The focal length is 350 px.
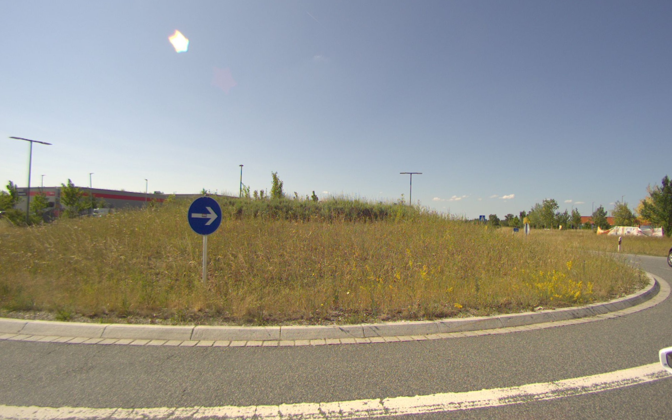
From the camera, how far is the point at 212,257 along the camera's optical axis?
291 inches

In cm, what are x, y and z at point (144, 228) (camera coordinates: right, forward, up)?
(-467, 853, -44)

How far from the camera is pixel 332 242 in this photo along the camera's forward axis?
8.26m

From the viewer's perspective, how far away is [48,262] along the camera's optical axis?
658cm

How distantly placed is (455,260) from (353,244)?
218 centimetres

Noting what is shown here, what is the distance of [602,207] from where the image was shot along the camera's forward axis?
188 ft

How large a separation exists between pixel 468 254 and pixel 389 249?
221 centimetres

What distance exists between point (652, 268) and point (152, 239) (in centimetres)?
1471

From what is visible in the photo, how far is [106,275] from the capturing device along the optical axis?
6.81 meters

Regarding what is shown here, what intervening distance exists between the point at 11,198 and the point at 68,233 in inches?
2657

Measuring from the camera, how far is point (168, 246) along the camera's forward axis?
808 centimetres

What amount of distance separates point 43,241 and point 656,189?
56.8 m

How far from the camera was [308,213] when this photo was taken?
11114 mm

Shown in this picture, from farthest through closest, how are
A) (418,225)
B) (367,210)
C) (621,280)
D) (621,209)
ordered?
(621,209) → (367,210) → (418,225) → (621,280)

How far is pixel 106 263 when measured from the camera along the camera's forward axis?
7.10 meters

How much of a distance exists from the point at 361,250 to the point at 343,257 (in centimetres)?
88

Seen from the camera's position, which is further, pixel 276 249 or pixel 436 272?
pixel 276 249

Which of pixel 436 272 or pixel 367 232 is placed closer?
pixel 436 272

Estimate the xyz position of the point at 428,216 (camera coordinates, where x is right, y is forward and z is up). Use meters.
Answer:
(3.39, 12.79, -0.23)

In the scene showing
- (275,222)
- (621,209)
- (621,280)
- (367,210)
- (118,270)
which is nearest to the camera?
(118,270)

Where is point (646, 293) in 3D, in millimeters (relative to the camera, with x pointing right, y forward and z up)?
(6286, 7008, -1615)

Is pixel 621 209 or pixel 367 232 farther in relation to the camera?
pixel 621 209

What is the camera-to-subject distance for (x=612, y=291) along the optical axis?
665 cm
